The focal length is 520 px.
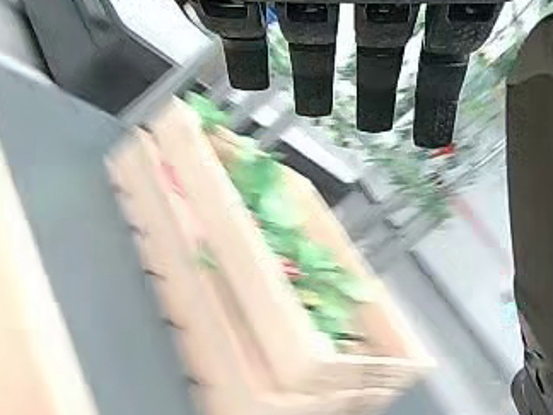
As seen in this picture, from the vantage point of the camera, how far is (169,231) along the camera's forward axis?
0.59 metres

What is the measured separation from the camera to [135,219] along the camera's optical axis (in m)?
0.62

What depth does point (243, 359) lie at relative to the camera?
507 millimetres

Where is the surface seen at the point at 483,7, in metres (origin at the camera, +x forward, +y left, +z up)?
(0.108, -0.046, 0.044)

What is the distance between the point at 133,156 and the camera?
25.71 inches

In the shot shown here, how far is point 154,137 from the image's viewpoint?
65.1 centimetres

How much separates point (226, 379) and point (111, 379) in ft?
0.35

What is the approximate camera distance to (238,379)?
1.646ft

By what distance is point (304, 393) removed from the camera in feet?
1.67

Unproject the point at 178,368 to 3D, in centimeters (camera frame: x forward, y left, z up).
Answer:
(50.2, 8.7, -14.4)

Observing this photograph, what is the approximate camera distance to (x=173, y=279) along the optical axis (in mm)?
567

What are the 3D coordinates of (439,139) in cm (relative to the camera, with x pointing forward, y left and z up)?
(17.3, -5.6, 2.4)

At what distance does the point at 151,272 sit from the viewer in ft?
1.88
